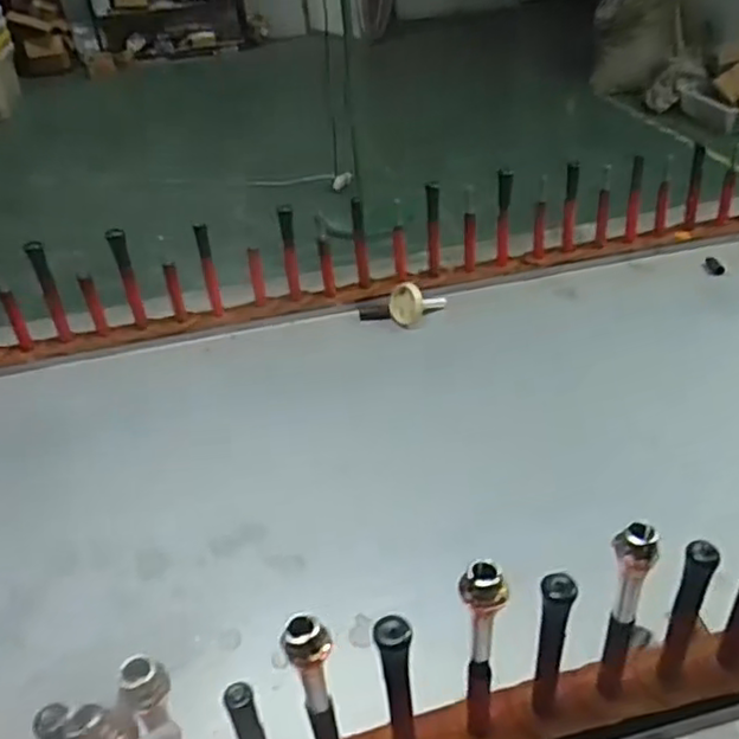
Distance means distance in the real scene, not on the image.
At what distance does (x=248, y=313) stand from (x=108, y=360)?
211mm

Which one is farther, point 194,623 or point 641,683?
point 194,623

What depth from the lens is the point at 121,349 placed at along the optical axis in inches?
39.96

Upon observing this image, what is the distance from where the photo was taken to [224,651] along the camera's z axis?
636 millimetres

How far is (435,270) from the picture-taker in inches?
44.67

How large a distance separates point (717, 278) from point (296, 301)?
0.70 meters

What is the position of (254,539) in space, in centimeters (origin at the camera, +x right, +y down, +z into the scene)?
(-11.3, 16.7, 72.6)

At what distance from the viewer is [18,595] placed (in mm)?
701

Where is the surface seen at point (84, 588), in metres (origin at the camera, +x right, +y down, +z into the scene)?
(-0.268, 0.206, 0.697)

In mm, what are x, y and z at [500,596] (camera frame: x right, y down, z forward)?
(78, 135, 442)

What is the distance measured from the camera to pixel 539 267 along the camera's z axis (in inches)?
45.27

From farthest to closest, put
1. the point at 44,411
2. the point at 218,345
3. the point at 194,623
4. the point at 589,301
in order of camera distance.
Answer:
the point at 589,301, the point at 218,345, the point at 44,411, the point at 194,623

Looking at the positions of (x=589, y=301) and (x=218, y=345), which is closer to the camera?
(x=218, y=345)

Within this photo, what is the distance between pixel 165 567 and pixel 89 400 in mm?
339

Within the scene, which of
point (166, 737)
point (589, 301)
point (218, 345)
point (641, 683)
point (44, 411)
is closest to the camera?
point (166, 737)

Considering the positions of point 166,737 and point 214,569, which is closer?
point 166,737

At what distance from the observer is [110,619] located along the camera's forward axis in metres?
0.66

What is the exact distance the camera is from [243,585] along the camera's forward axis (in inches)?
26.75

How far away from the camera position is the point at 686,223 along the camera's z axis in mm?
1271

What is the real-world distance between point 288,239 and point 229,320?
14.6 centimetres

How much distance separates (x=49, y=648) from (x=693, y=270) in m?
1.08

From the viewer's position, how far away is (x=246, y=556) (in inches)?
27.89

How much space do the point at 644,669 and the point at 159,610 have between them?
1.351 ft
